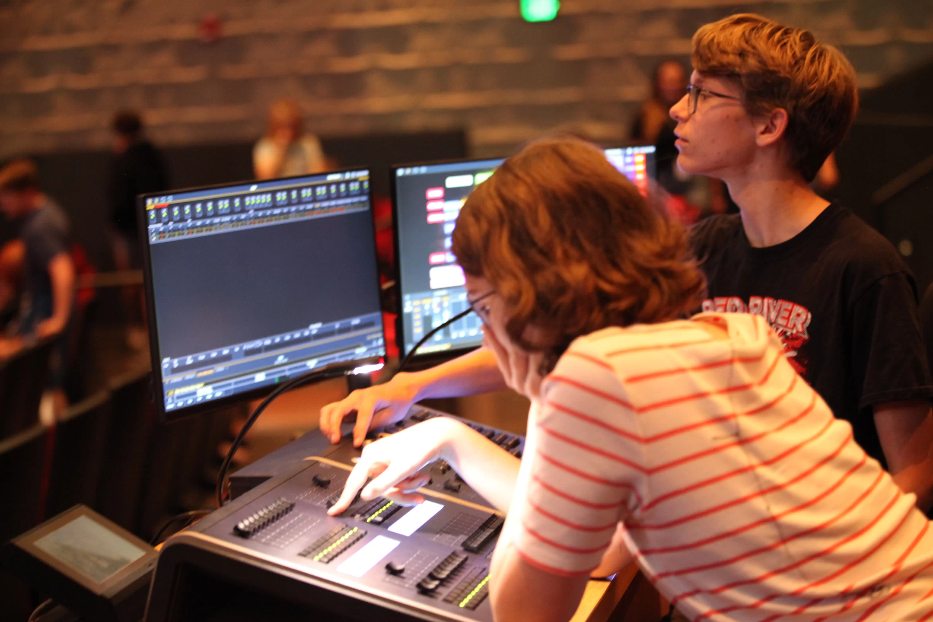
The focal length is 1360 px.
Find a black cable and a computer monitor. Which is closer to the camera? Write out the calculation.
Black cable: pixel (306, 379), depth ≈ 232.5 cm
Computer monitor: pixel (432, 244), depth ≈ 261.5 cm
Compare the depths: 232.5 < 261.5
Closer: black cable
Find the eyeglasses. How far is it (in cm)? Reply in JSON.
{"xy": [701, 90], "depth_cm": 231.7}
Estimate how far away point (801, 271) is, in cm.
228.0
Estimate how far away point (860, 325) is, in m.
2.212
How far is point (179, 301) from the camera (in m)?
2.251
